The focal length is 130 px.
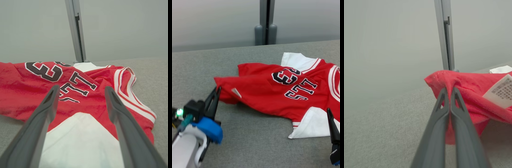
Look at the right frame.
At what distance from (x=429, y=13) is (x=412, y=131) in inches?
18.52

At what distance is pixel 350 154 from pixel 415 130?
111mm

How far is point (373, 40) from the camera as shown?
1.782 feet

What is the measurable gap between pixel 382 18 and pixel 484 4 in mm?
440

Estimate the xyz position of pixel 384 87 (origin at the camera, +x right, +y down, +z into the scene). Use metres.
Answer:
(-0.198, 0.019, 0.651)

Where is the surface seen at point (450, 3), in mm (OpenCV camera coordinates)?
(90, -335, 526)

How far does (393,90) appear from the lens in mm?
667

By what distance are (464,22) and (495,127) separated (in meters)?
0.516

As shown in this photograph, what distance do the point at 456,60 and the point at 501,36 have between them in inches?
11.11

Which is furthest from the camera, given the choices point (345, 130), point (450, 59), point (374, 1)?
point (450, 59)

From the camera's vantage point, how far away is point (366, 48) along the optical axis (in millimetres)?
552

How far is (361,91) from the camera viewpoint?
0.635 meters

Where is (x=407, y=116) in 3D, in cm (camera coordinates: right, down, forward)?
(-4.1, 6.9, 28.7)

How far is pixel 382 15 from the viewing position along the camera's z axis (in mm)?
508

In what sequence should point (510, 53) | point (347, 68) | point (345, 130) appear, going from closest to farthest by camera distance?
point (345, 130) → point (347, 68) → point (510, 53)

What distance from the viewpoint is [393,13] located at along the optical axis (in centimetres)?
51.1

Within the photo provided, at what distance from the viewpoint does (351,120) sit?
1.080 ft

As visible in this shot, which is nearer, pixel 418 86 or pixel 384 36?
pixel 384 36

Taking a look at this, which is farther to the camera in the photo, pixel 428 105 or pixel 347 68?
pixel 347 68

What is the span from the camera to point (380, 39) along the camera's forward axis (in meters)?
0.547

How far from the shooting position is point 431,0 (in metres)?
0.510

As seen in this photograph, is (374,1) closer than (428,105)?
No

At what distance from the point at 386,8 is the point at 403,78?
0.290 m
